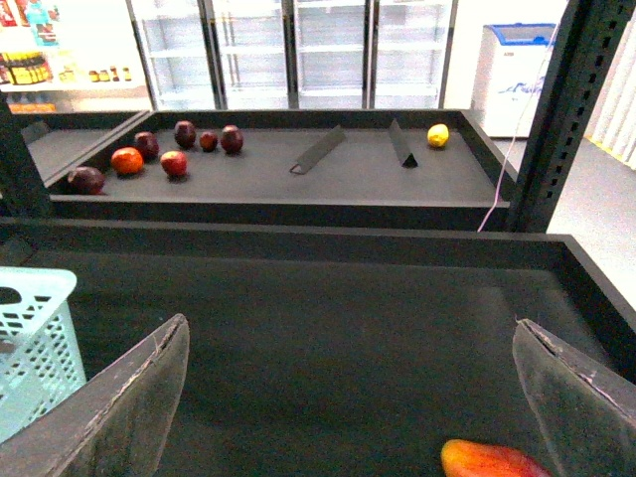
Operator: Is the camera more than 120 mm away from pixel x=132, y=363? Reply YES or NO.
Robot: NO
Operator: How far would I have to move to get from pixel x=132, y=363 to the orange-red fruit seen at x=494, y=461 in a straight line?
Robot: 47.2 cm
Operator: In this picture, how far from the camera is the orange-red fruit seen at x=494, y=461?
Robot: 43.0 cm
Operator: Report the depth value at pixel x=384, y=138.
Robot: 141.9 cm
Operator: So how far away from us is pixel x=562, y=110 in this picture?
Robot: 66.4 cm
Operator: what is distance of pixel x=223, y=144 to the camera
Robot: 130.4 cm
